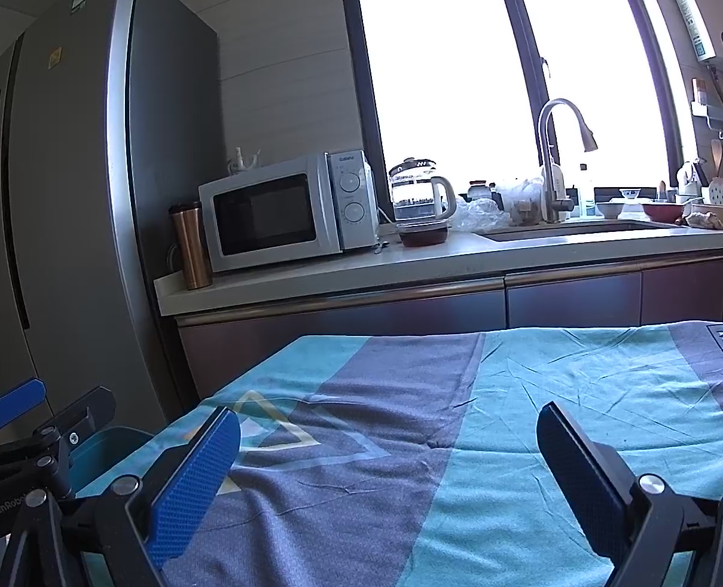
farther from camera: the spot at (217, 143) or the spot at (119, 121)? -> The spot at (217, 143).
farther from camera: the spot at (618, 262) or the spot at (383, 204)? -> The spot at (383, 204).
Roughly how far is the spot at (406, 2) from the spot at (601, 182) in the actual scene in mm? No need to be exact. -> Roughly 1080 mm.
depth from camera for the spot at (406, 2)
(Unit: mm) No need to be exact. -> Roughly 1153 mm.
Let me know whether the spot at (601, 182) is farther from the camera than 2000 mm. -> Nope.
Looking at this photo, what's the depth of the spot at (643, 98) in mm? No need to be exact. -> Roughly 1132 mm.
